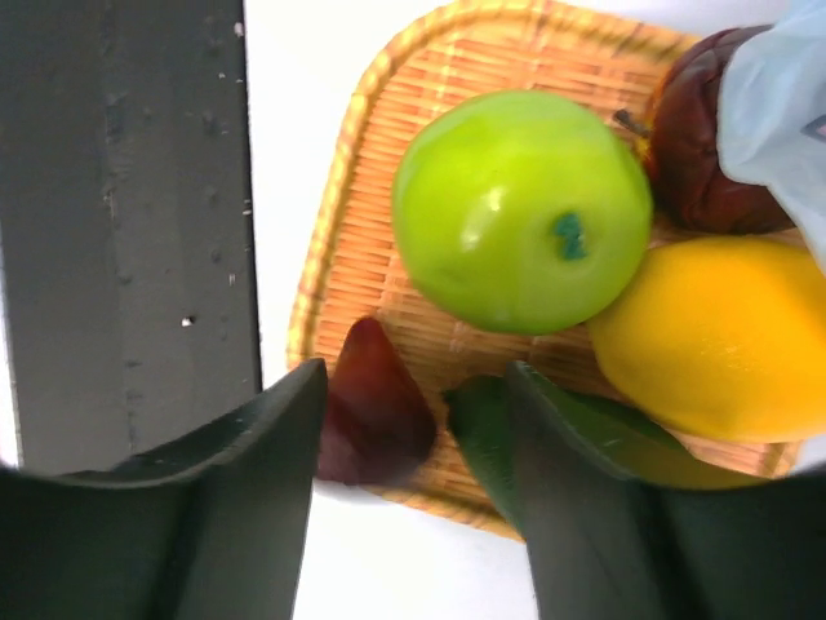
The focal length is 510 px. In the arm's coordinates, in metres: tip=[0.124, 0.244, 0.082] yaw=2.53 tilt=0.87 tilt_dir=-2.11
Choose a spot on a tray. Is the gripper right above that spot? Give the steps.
Tray: at (342, 207)
Spot straight below the gripper: (428, 351)
Offset right in the image ≈ -0.032 m
Offset up in the image ≈ 0.057 m
Image right, in the arm's axes = (cos(yaw), sin(yaw)) = (cos(2.53), sin(2.53)) = (-0.819, 0.574)
Image up, in the arm's axes = (-sin(yaw), cos(yaw)) = (-0.574, -0.819)
Move = offset right × image right + offset up × image up = -0.032 × (-0.819, 0.574) + 0.057 × (-0.574, -0.819) = (-0.007, -0.065) m
Target = tip + move = (0.124, 0.244) + (-0.007, -0.065) = (0.117, 0.179) m
Length of the move = √((-0.007)² + (-0.065)²) = 0.065 m
Lined up (within 0.02 m)? 0.065 ≥ 0.02, so no
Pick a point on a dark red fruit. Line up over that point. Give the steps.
Dark red fruit: at (374, 411)
Spot straight below the gripper: (428, 351)
Offset right in the image ≈ -0.014 m
Offset up in the image ≈ -0.015 m
Image right, in the arm's axes = (cos(yaw), sin(yaw)) = (cos(2.53), sin(2.53)) = (-0.819, 0.574)
Image up, in the arm's axes = (-sin(yaw), cos(yaw)) = (-0.574, -0.819)
Move = offset right × image right + offset up × image up = -0.014 × (-0.819, 0.574) + (-0.015) × (-0.574, -0.819) = (0.020, 0.004) m
Target = tip + move = (0.124, 0.244) + (0.020, 0.004) = (0.144, 0.248) m
Length of the move = √(0.020² + 0.004²) = 0.02040 m
Lined up already (within 0.02 m)? 0.02040 ≥ 0.02, so no
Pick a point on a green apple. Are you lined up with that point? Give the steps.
Green apple: at (523, 207)
Spot straight below the gripper: (428, 351)
Offset right in the image ≈ 0.031 m
Offset up in the image ≈ 0.045 m
Image right, in the arm's axes = (cos(yaw), sin(yaw)) = (cos(2.53), sin(2.53)) = (-0.819, 0.574)
Image up, in the arm's axes = (-sin(yaw), cos(yaw)) = (-0.574, -0.819)
Move = offset right × image right + offset up × image up = 0.031 × (-0.819, 0.574) + 0.045 × (-0.574, -0.819) = (-0.051, -0.019) m
Target = tip + move = (0.124, 0.244) + (-0.051, -0.019) = (0.073, 0.225) m
Length of the move = √((-0.051)² + (-0.019)²) = 0.054 m
Lined up (within 0.02 m)? 0.054 ≥ 0.02, so no
